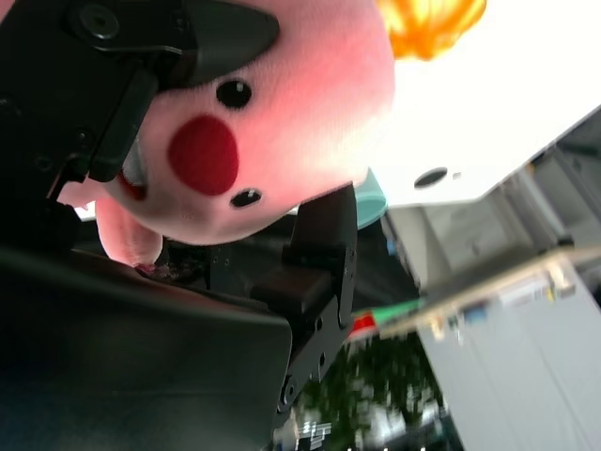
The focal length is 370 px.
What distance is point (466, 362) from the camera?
225.8cm

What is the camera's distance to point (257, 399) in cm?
7.9

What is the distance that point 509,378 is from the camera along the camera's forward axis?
204.0cm

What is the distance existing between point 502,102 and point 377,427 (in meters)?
4.577

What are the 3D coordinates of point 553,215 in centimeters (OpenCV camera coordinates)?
(114.3, -5.7, 167.4)

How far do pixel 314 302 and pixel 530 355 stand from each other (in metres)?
2.278

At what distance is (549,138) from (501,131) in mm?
131

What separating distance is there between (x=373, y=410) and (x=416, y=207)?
10.248 ft

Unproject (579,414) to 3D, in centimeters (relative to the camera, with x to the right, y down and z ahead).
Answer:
(134.5, 90.8, 178.0)

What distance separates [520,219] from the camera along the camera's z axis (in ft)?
5.831

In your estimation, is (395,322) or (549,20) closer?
(549,20)

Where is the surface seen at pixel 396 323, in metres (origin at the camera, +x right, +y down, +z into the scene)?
(0.578, 0.590, 2.285)

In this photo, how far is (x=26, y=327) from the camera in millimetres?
47

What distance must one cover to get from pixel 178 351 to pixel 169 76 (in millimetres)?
52

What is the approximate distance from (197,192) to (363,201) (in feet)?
1.058

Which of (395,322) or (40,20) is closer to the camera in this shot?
(40,20)

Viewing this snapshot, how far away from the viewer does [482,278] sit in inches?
73.89

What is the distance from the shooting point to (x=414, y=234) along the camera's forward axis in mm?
2159

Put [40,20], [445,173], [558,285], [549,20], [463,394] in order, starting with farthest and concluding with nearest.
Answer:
1. [463,394]
2. [558,285]
3. [445,173]
4. [549,20]
5. [40,20]

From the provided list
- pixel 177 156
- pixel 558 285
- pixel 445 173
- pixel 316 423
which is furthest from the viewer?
pixel 316 423

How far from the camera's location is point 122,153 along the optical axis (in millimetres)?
64

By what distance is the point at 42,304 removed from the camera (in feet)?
0.159

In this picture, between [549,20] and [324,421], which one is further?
[324,421]
